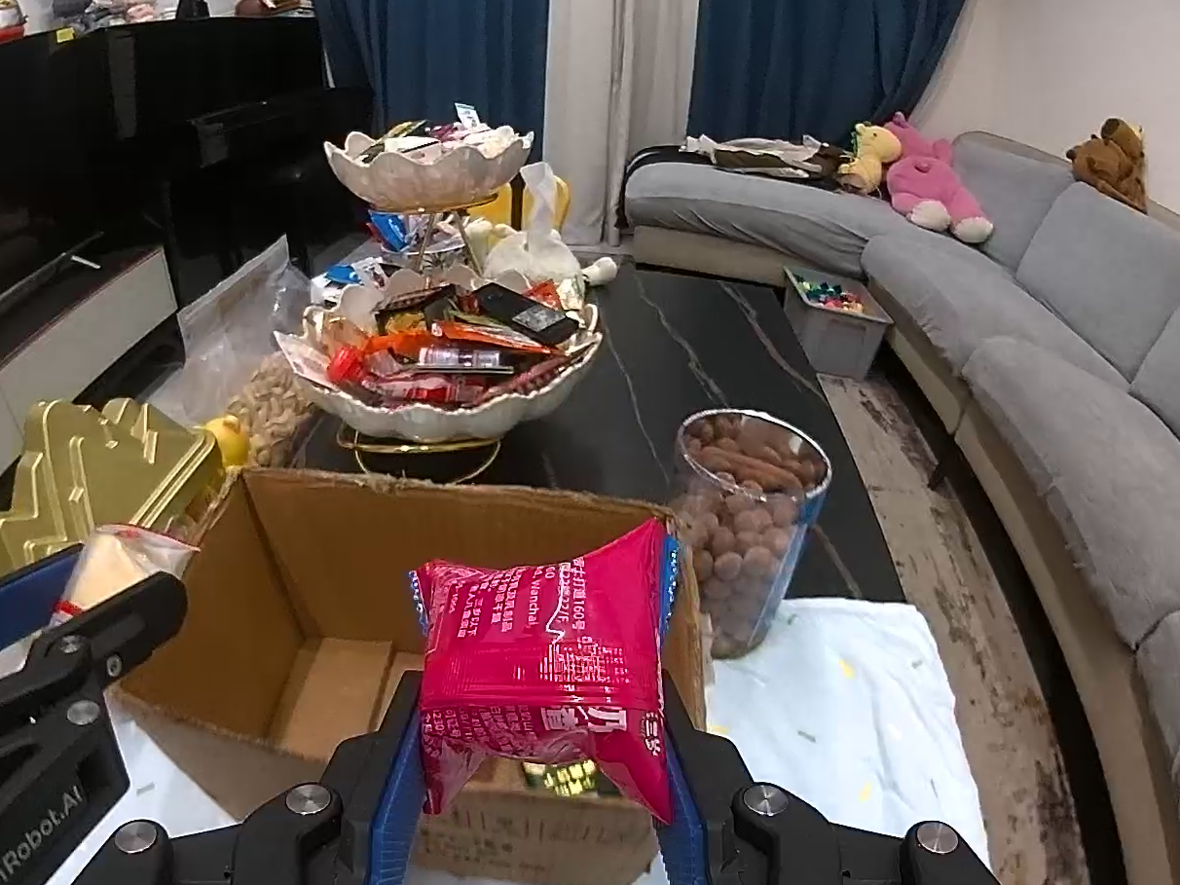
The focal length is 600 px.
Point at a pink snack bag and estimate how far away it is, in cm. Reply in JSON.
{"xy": [546, 653], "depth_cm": 9.5}
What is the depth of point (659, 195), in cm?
158.8
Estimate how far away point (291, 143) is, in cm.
161.0
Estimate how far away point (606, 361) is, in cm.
70.3
